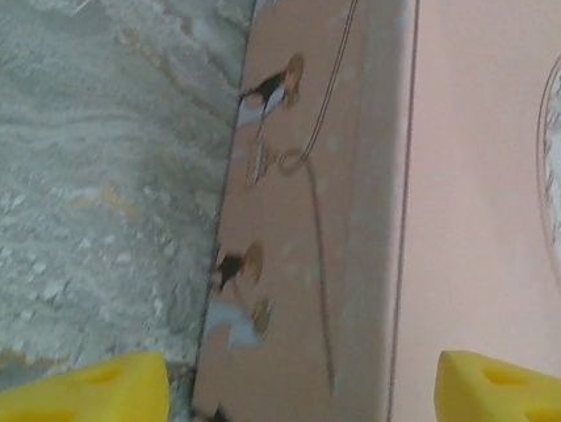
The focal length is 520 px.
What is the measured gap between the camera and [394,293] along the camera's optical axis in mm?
113

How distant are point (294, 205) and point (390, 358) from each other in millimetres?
53

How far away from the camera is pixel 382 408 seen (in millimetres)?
108

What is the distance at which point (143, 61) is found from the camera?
0.174 m

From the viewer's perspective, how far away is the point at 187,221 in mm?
178

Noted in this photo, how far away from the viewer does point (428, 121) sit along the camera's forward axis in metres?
0.125

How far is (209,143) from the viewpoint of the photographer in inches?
7.32

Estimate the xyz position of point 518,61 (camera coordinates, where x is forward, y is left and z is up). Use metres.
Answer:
(0.152, -0.072, 0.045)

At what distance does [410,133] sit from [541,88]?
0.067m

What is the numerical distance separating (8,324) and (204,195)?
72mm

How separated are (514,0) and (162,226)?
0.439 feet

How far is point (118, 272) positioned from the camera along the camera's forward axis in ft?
0.537

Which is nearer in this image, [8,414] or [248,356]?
[8,414]

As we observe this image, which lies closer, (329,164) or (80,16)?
(329,164)

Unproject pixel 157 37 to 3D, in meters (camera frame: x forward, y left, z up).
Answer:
(0.177, 0.043, 0.060)

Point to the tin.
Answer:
(485, 200)

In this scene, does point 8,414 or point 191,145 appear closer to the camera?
point 8,414

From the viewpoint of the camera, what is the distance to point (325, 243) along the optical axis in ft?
0.433
